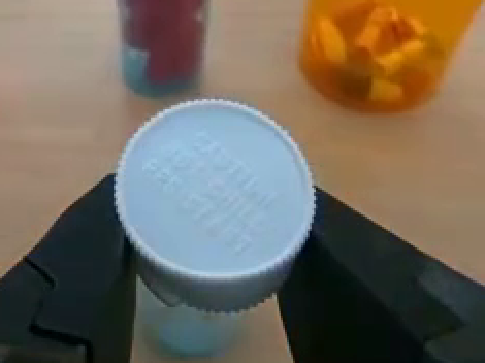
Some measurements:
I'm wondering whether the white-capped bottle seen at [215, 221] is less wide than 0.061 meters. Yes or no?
yes
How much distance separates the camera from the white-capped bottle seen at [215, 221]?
86 millimeters
